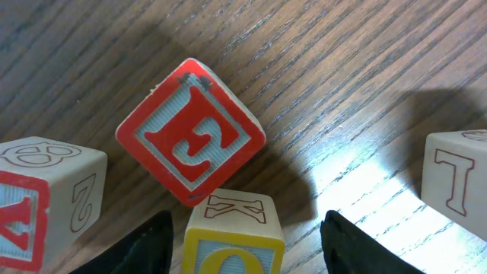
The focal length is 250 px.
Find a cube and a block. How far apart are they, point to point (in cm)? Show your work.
Cube: at (233, 238), depth ~ 7.1 cm
Block: at (53, 170), depth ~ 7.3 cm
Offset in the image plane ~ 5.7 cm
Depth offset = 7.3 - 7.1 = 0.2 cm
Distance = sqrt(offset in the image plane**2 + depth offset**2) = sqrt(5.7**2 + 0.2**2) = 5.7 cm
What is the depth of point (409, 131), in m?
0.10
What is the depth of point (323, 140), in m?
0.10
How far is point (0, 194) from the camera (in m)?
0.07
